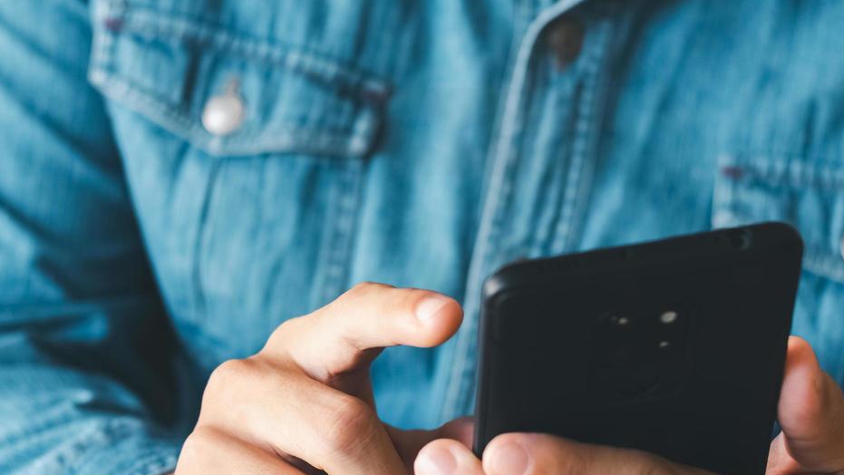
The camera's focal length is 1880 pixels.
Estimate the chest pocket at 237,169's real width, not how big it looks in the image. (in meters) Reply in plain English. The real width of the chest pocket at 237,169 is roughly 0.103 meters.
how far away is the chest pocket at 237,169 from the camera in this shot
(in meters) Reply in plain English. The chest pocket at 237,169 sits 0.613 meters from the camera.
